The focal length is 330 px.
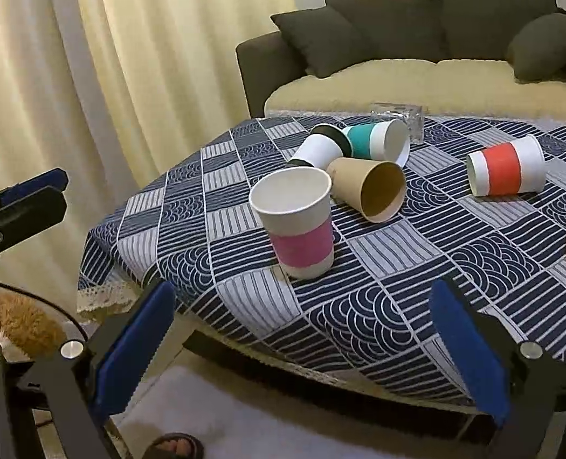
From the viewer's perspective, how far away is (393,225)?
358mm

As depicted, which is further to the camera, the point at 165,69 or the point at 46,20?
the point at 165,69

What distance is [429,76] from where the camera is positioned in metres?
0.950

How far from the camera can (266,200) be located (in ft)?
0.991

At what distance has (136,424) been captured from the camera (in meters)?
0.621

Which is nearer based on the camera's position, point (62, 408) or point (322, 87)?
point (62, 408)

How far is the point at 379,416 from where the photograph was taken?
1.771 feet

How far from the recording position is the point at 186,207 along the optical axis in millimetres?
499

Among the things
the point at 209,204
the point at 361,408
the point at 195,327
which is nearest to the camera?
the point at 195,327

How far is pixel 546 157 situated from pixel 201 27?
4.178 ft

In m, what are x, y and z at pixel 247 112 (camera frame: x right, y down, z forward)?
(-0.170, -0.537, 1.459)

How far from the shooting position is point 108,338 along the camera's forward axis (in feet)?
0.268

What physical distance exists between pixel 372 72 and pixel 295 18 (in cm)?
36.7

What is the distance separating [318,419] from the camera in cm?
57.1

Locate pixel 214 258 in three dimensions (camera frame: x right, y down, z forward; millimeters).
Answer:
(-79, 34, 378)

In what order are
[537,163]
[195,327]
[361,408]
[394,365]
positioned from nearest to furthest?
1. [394,365]
2. [537,163]
3. [195,327]
4. [361,408]

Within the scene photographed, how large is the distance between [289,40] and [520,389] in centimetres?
130.3

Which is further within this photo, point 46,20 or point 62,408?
point 46,20

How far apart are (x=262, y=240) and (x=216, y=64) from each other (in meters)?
1.146

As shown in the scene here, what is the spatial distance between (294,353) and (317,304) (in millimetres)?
74

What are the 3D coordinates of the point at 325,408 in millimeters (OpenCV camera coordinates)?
(78, 358, 586)

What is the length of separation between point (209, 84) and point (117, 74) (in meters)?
0.446

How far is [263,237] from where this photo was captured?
0.392 metres
